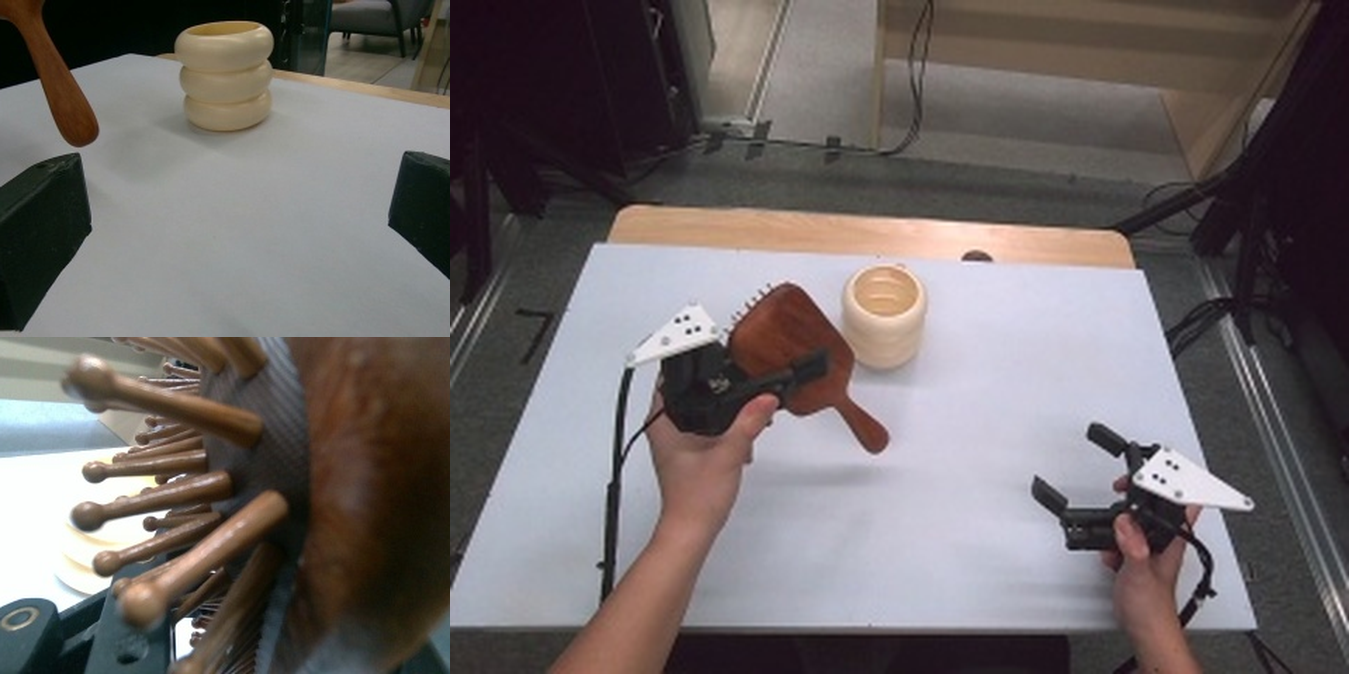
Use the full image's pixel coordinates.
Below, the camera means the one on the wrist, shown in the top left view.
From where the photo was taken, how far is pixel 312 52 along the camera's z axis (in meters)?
1.855

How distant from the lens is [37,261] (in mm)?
66

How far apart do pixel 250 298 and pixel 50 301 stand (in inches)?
4.61

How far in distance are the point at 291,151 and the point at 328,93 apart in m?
0.163

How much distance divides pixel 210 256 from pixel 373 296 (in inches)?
3.77

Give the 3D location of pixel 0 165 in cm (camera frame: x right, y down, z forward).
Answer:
(-23.2, -0.4, 30.8)

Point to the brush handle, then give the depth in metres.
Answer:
(55, 77), 0.224 metres

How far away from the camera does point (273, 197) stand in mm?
242

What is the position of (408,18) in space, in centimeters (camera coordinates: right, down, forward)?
(178.2, -145.7, 299.2)

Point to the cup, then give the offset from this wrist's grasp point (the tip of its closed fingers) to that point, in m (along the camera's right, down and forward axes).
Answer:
[225,77], offset (-0.005, -0.096, 0.190)

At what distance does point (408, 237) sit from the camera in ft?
0.291

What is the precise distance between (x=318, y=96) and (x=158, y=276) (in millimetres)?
322

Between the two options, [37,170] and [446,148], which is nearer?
[37,170]

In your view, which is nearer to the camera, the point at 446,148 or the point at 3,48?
the point at 446,148

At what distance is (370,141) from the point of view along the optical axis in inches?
11.96

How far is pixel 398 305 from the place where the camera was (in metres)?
0.162

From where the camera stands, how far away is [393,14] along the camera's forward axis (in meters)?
2.906

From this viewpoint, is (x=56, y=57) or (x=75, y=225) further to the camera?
(x=56, y=57)

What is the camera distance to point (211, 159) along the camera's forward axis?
29.4 cm
